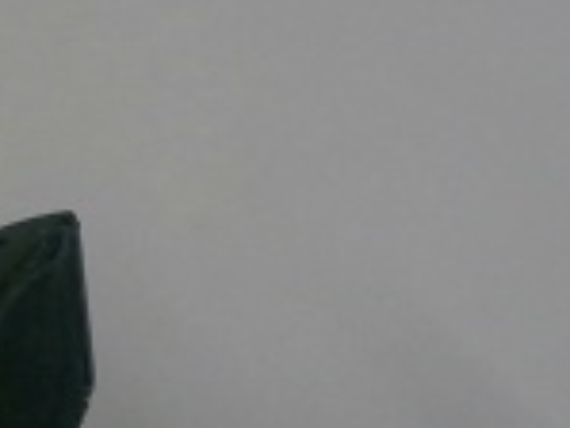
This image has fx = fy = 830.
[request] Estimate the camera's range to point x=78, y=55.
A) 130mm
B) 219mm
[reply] B
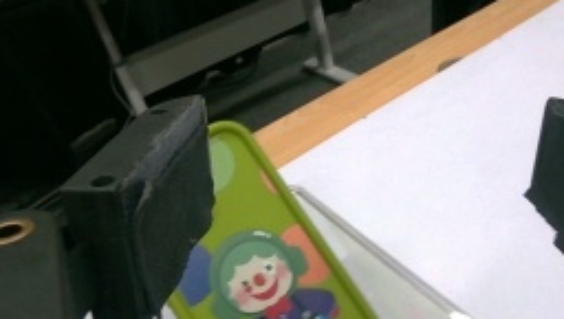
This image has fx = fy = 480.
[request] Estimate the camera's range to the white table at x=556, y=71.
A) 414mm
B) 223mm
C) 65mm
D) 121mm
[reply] A
